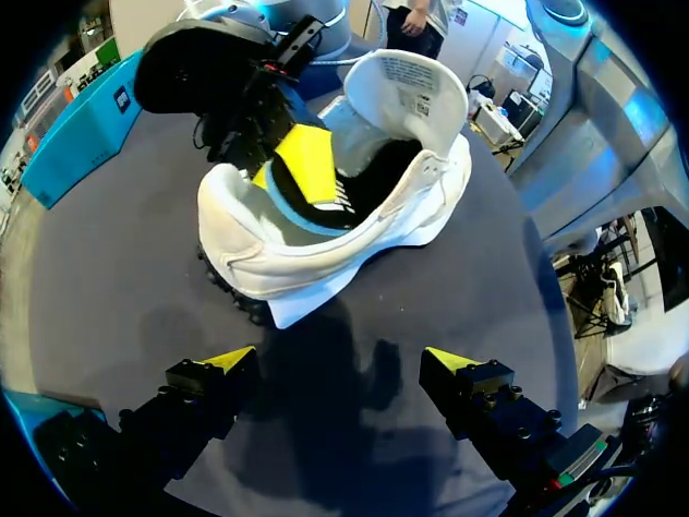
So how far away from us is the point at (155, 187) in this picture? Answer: 20.9 centimetres.
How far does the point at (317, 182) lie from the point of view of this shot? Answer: 10.5 centimetres.
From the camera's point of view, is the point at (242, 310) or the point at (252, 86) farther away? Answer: The point at (242, 310).
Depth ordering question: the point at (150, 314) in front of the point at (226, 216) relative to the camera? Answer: No.
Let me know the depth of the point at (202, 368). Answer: 6.2 centimetres.
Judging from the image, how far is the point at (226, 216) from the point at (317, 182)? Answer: 4.8 centimetres.
